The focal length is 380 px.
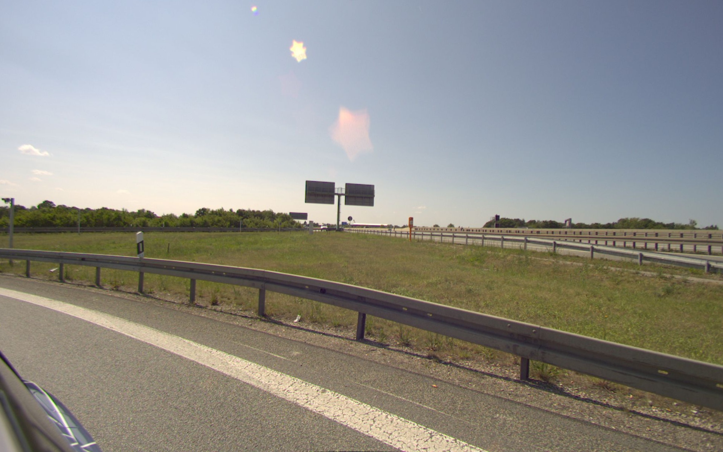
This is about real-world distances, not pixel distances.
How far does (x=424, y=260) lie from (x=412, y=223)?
1547cm

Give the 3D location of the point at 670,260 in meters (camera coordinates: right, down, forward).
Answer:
(9.46, 1.05, 11.30)

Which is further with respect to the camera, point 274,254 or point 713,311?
point 274,254

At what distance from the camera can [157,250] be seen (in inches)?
818

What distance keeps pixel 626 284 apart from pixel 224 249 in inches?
706

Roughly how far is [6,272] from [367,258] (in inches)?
493

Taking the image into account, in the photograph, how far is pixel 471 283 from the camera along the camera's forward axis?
29.2ft

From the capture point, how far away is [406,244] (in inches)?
1062

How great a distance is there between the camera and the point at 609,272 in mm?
10686

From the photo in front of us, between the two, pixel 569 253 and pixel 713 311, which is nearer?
pixel 713 311

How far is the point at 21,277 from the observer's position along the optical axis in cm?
1098

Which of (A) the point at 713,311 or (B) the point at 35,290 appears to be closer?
(A) the point at 713,311

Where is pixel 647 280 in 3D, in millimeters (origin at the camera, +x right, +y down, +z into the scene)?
(7284, 1346, 9403)

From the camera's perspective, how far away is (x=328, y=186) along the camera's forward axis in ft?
242

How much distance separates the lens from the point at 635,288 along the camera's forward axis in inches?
346

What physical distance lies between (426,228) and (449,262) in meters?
38.4

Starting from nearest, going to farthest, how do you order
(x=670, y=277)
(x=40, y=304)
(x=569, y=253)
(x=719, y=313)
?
1. (x=719, y=313)
2. (x=40, y=304)
3. (x=670, y=277)
4. (x=569, y=253)

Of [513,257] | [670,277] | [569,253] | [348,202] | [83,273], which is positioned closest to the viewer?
[670,277]

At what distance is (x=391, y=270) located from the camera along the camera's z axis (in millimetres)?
11286

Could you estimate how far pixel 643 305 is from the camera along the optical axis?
21.1 ft

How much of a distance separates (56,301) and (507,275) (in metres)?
10.4

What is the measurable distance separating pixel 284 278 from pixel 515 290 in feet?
18.7

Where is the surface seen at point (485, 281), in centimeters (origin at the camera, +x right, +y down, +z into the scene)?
(322, 136, 931)
